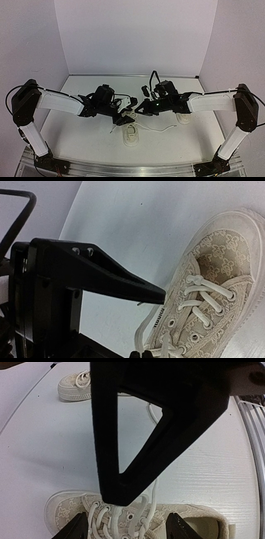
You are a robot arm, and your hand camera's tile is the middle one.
**What's the lateral misalignment of the shoe at (227, 268) relative to the jaws? Use a full sentence.**
The side-to-side move that centers the gripper on the shoe at (227, 268) is 7.8 centimeters right.

**In the wrist-mounted camera's frame, is an up or a down shift needed to point at the shoe at (227, 268)? Use a full sentence.**
For the fingers to point right at the shoe at (227, 268), the wrist-cam view says move up.

**Estimate how much forward motion is left before the fingertips draw level with the shoe at (227, 268). Use a full sentence.**
To be level with the shoe at (227, 268), the gripper must still advance 8.3 centimeters.

